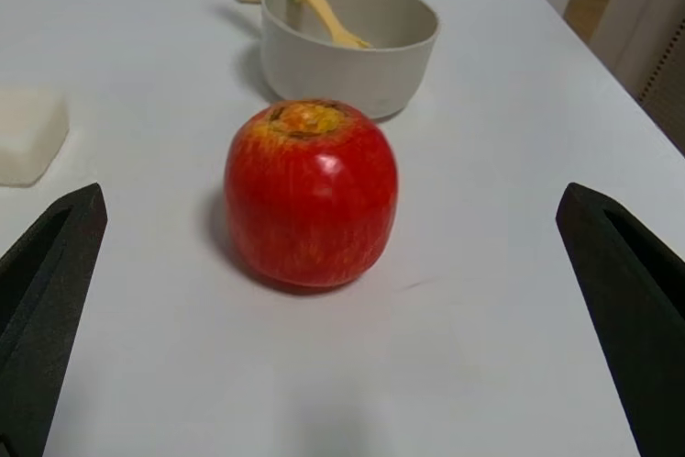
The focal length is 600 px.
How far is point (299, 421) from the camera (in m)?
0.221
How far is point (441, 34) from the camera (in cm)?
51.5
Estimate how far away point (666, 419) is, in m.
0.088
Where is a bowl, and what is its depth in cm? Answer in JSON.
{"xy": [315, 70], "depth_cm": 35.2}
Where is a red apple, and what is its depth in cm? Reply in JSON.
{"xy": [312, 184], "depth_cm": 23.3}
